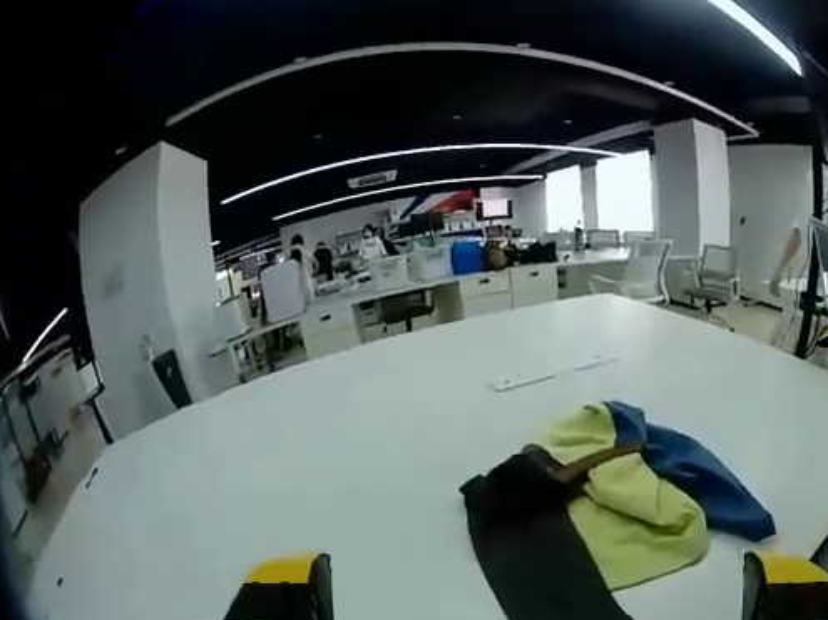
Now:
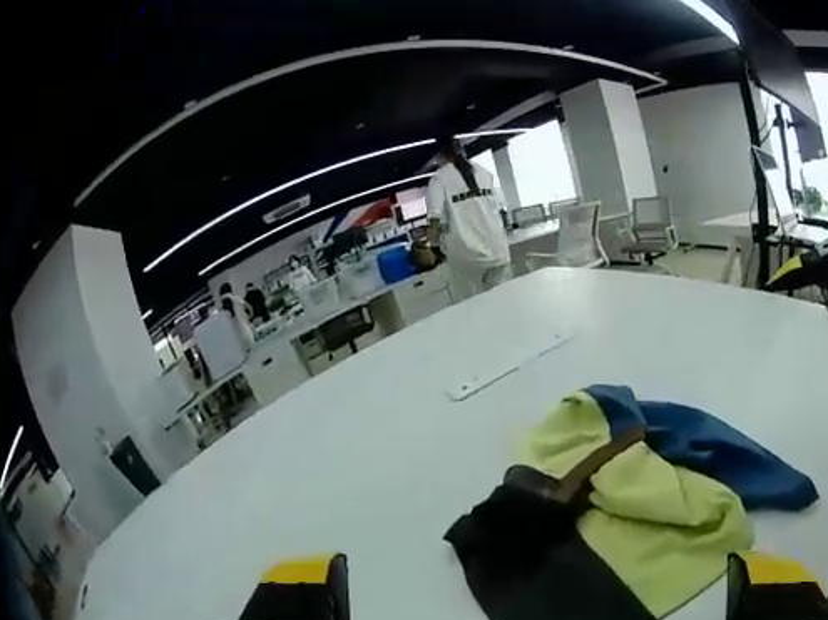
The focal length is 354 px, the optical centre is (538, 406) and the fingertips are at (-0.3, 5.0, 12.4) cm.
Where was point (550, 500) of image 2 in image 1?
[552, 478]
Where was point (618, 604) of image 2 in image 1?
[583, 572]
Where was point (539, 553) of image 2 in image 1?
[532, 519]
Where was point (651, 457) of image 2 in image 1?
[642, 466]
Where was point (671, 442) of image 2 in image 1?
[661, 458]
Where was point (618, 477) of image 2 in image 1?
[611, 475]
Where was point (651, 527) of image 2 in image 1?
[625, 519]
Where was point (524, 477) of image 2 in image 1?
[537, 454]
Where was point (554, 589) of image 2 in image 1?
[536, 547]
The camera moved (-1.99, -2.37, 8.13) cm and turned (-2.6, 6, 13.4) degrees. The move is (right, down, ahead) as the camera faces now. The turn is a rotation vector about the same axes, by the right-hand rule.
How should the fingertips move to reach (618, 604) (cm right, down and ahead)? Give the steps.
Match in image 1: (583, 572)
Lens distortion: too large to triangulate
Depth ≈ 24.0 cm
Right of the camera ≈ 6.2 cm
Down from the camera ≈ 15.4 cm
Offset = (right, down, depth) - fingertips = (6.2, 15.4, 24.0) - (-0.3, 5.0, 12.4) = (6.5, 10.4, 11.6) cm
Between the fingers? no
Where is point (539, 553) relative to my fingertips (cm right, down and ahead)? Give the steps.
Match in image 1: (532, 519)
Lens distortion: too large to triangulate
Depth ≈ 29.9 cm
Right of the camera ≈ 0.1 cm
Down from the camera ≈ 13.3 cm
Offset = (right, down, depth) - fingertips = (0.1, 13.3, 29.9) - (-0.3, 5.0, 12.4) = (0.4, 8.3, 17.5) cm
Between the fingers? no
